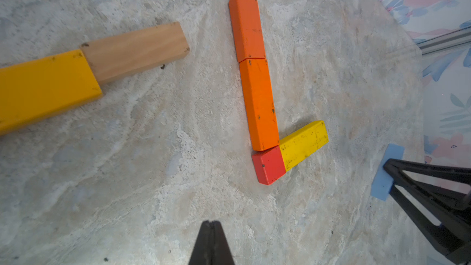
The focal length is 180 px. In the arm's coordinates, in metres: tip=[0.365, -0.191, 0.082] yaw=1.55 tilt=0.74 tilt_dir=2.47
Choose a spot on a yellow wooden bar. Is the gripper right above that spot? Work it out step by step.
Yellow wooden bar: at (6, 98)
Where the gripper would land: (173, 196)
Gap right in the image ≈ -0.098 m
Gap up in the image ≈ 0.064 m
Image right, in the arm's axes = (cos(yaw), sin(yaw)) = (cos(1.55), sin(1.55)) = (0.021, 1.000)
Image up, in the arm's axes = (-sin(yaw), cos(yaw)) = (-1.000, 0.021)
Move = gap right · image right + gap up · image up = -0.098 · (0.021, 1.000) + 0.064 · (-1.000, 0.021) = (-0.066, -0.097) m
New position = tip + move = (0.365, -0.191) + (-0.066, -0.097) = (0.299, -0.288) m
Distance to move = √((-0.066)² + (-0.097)²) = 0.117 m
Lined up (within 0.02 m)? 0.117 ≥ 0.02, so no
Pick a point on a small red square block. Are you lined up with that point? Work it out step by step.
Small red square block: at (269, 165)
Where the gripper would land: (173, 196)
Gap right in the image ≈ 0.097 m
Gap up in the image ≈ 0.020 m
Image right, in the arm's axes = (cos(yaw), sin(yaw)) = (cos(1.55), sin(1.55)) = (0.021, 1.000)
Image up, in the arm's axes = (-sin(yaw), cos(yaw)) = (-1.000, 0.021)
Move = gap right · image right + gap up · image up = 0.097 · (0.021, 1.000) + 0.020 · (-1.000, 0.021) = (-0.018, 0.097) m
New position = tip + move = (0.365, -0.191) + (-0.018, 0.097) = (0.347, -0.094) m
Distance to move = √((-0.018)² + 0.097²) = 0.099 m
Lined up (within 0.02 m)? 0.099 ≥ 0.02, so no
